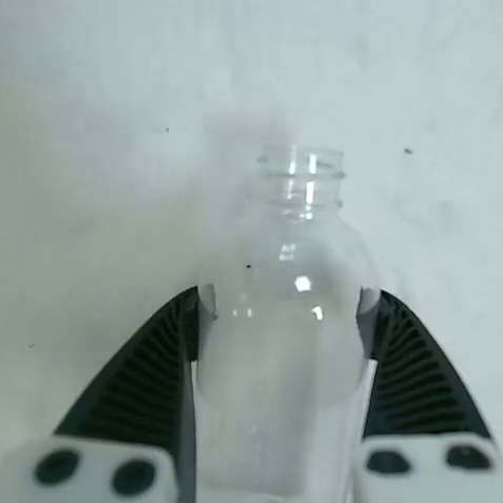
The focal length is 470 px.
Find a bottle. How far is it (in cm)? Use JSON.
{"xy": [289, 290], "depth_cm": 13.0}
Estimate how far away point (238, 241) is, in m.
0.13
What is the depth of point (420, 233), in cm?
13.3
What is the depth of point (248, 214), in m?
0.13
